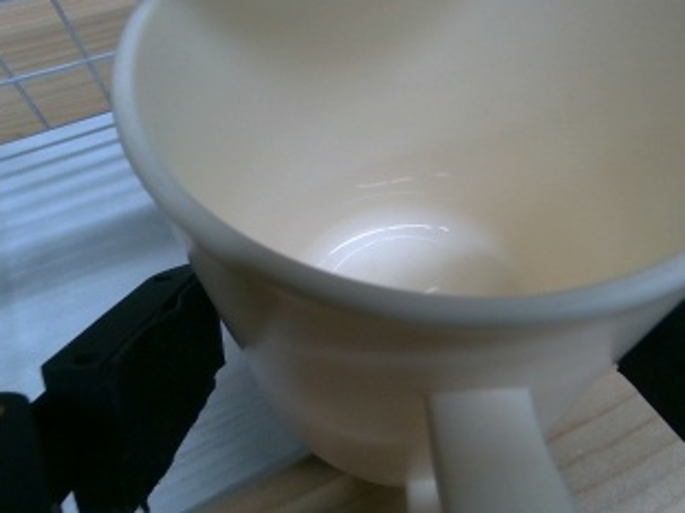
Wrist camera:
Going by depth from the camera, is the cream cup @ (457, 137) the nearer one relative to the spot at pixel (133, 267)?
yes
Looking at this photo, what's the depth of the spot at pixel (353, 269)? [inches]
Depth: 5.0 in.
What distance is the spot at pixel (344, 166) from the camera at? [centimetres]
Close to 12.0 cm.
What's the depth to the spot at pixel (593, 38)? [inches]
The camera is 3.3 in from the spot at pixel (593, 38).
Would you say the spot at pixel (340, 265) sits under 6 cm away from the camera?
no
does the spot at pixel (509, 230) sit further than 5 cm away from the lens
yes
